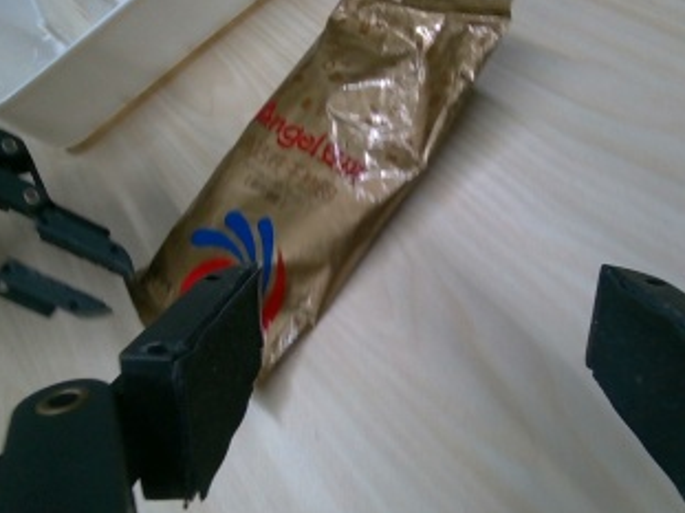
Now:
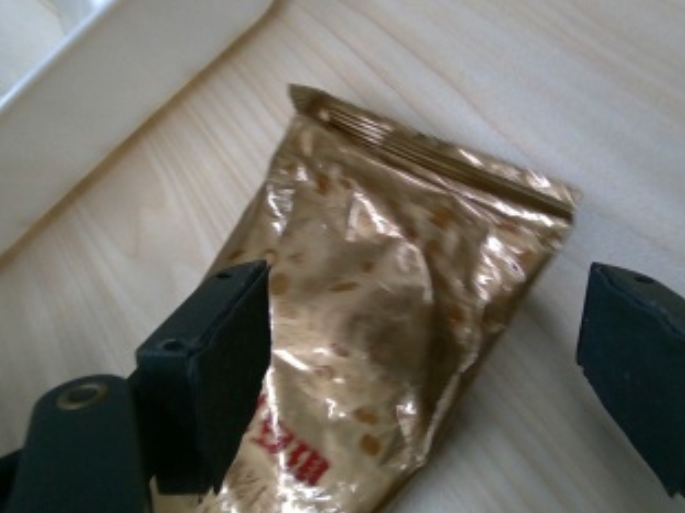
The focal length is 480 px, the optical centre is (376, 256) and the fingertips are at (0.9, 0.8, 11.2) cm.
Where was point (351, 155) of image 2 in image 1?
[384, 6]
